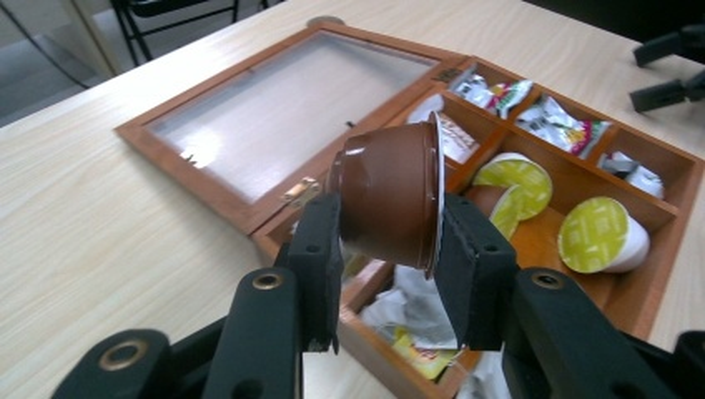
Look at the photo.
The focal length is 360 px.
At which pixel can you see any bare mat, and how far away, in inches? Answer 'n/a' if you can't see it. n/a
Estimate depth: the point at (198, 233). Around 10 inches.
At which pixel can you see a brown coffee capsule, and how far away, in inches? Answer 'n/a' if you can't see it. (391, 193), 4 inches
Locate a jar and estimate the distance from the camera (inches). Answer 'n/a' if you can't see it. n/a
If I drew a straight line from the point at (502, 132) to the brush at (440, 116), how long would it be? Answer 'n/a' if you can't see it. n/a
